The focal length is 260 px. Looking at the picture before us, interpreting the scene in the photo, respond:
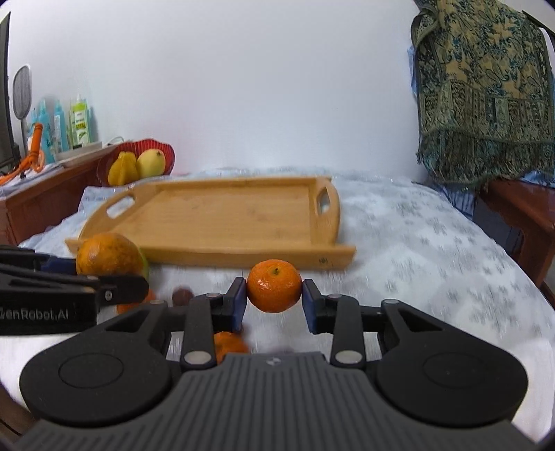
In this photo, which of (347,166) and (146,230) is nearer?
(146,230)

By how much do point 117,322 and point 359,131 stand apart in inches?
29.94

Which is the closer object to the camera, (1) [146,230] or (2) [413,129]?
(1) [146,230]

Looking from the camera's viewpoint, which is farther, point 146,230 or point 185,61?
point 185,61

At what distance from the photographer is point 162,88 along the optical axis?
0.707 m

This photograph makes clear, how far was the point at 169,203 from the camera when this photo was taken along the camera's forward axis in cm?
43.6

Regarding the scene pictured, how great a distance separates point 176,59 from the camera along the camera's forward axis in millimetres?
663

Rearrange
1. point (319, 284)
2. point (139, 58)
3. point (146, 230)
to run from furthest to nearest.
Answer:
point (139, 58) → point (146, 230) → point (319, 284)

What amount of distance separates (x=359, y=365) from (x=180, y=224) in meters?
0.338

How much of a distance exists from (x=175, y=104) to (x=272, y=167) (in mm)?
376

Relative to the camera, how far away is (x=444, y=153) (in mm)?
526

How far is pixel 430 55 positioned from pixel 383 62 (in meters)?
0.152

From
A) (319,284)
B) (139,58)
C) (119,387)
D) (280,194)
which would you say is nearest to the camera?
(119,387)

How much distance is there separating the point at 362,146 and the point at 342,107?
13.1 centimetres

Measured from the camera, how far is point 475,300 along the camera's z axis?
0.198 metres

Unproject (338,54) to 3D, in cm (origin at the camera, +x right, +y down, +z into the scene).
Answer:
(18.2, -47.7, 61.5)

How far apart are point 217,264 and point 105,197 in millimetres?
424

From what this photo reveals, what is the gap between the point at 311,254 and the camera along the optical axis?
245 mm

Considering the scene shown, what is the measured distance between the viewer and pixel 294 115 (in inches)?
27.88

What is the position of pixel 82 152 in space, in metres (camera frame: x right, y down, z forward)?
(-0.531, -0.191, 0.551)

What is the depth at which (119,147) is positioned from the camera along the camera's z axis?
632 millimetres

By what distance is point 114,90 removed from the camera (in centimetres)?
71.5

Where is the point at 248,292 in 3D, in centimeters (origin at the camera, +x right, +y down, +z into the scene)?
(-1.5, 4.1, 14.3)
